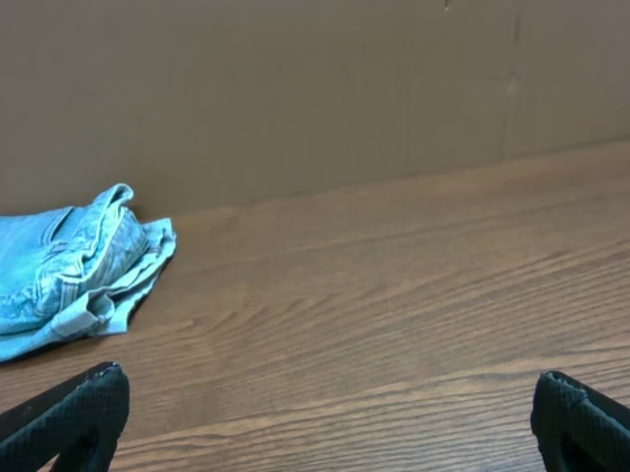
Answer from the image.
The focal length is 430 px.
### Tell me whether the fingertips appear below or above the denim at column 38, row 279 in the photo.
below

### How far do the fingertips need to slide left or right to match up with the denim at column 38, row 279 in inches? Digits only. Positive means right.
-11.3

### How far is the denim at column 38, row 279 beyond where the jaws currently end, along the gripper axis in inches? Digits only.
11.0

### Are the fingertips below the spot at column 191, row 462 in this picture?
no

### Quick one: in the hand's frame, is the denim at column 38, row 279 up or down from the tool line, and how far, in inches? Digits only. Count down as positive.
5.8

